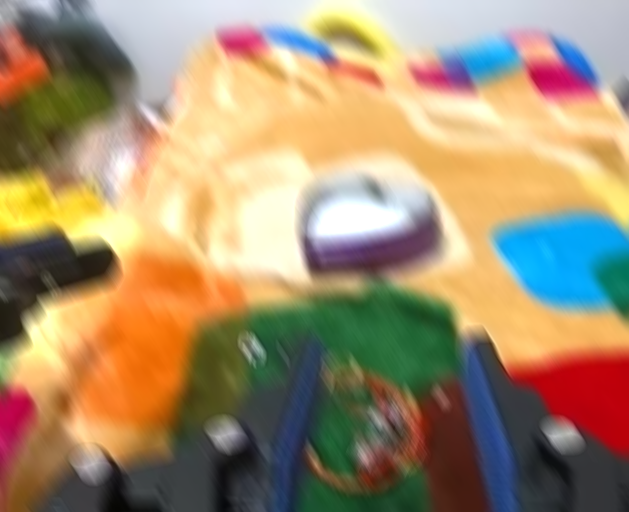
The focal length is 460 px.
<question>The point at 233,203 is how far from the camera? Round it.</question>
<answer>roughly 0.41 m</answer>
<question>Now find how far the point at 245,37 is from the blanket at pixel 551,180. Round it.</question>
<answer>roughly 0.65 m</answer>
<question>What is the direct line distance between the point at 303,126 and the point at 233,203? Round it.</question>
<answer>roughly 0.12 m</answer>
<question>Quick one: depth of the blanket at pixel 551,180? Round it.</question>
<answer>roughly 0.35 m</answer>
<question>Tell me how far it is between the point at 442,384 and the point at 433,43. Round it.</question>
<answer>roughly 1.45 m</answer>
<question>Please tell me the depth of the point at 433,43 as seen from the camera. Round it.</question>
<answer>roughly 1.40 m</answer>
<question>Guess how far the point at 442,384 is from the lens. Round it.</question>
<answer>roughly 0.22 m</answer>
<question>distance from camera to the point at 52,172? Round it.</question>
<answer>roughly 1.16 m</answer>
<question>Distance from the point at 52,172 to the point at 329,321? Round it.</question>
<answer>roughly 1.20 m</answer>
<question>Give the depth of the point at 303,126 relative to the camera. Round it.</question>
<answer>roughly 0.47 m</answer>
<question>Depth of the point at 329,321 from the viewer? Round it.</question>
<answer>roughly 0.28 m</answer>
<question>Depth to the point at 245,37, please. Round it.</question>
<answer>roughly 0.78 m</answer>
